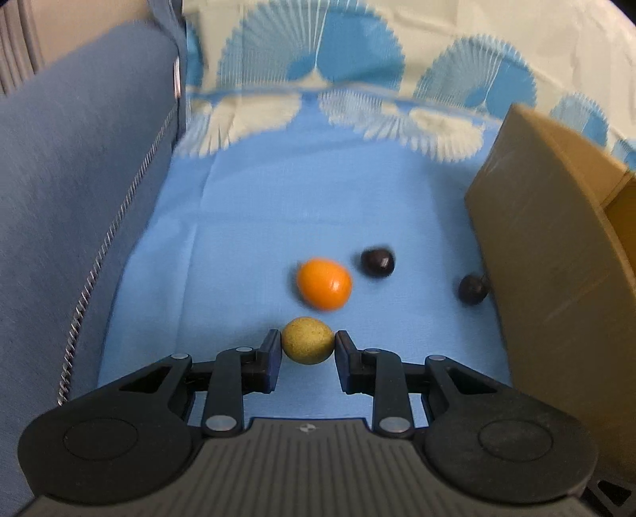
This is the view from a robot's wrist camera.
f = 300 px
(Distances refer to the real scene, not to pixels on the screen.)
The distance from pixel (101, 269) to pixel (431, 59) is 19.7in.
When pixel (101, 269) and pixel (138, 127) are compared by distance to the camera, the closer is pixel (101, 269).
Between pixel (366, 400) and pixel (245, 156), the one more in the foreground is pixel (366, 400).
From the lens, pixel (431, 59) is about 13.6in away.
The estimated depth of pixel (264, 157) from the camera is 12.3in.
Along the camera's viewing axis, pixel (469, 37) is 12.2in out.
